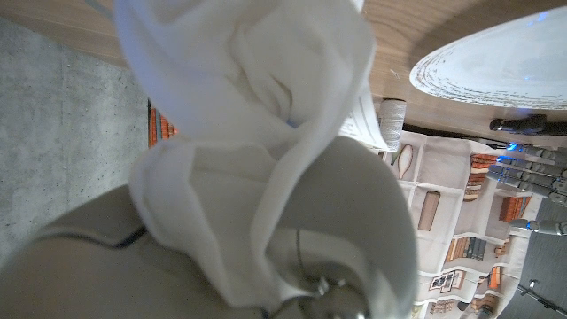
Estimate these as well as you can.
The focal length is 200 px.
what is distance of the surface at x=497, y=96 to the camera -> Roughly 25.6 cm from the viewpoint.
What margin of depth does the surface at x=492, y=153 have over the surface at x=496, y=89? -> The surface at x=492, y=153 sits 55.7 cm further back.
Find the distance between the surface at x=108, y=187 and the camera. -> About 63.4 cm from the camera.
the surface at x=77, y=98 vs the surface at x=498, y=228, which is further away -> The surface at x=498, y=228 is further.
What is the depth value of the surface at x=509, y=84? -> Close to 23.0 cm.
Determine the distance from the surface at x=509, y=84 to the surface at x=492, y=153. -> Best guess: 82.4 cm.
